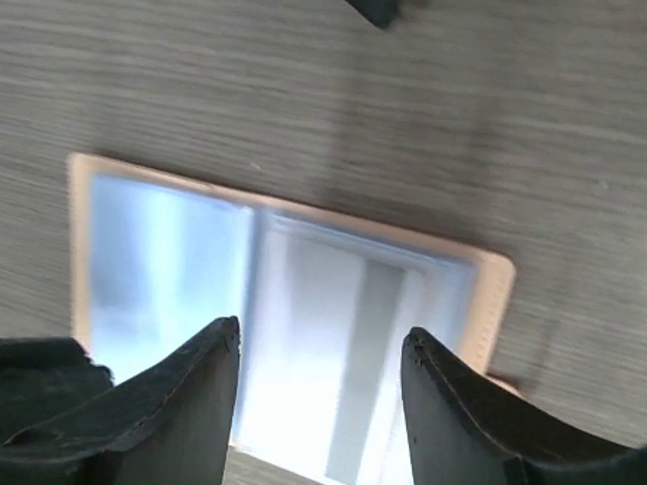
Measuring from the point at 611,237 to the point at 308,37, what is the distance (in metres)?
0.106

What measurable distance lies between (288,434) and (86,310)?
0.097m

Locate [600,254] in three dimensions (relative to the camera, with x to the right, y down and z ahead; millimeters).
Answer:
(79, 4, 162)

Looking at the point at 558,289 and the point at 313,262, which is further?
the point at 313,262

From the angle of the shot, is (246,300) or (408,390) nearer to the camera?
(408,390)

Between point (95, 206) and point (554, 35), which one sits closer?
point (554, 35)

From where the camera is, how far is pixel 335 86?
6.92 inches

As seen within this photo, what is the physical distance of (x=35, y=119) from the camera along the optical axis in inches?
8.58

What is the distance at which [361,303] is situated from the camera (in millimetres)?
191

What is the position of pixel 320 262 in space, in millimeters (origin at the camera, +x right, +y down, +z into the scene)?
(-1, 7, 193)

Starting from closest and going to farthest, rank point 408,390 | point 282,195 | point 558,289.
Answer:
1. point 408,390
2. point 558,289
3. point 282,195

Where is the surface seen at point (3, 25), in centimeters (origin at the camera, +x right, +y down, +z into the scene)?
(-11.7, -7.9, 21.2)

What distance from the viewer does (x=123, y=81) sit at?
0.659 feet

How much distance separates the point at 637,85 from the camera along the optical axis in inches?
5.85

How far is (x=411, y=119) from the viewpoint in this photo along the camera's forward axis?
17.1 cm

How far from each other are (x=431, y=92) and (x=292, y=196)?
0.055 metres

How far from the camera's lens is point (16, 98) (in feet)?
0.717

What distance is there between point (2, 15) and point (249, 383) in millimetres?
162

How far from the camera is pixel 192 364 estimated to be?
0.365 feet

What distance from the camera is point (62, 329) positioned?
24.3 cm

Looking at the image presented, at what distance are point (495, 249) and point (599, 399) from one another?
0.188ft

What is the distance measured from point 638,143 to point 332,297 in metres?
0.102

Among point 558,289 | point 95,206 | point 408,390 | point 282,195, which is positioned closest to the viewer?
point 408,390
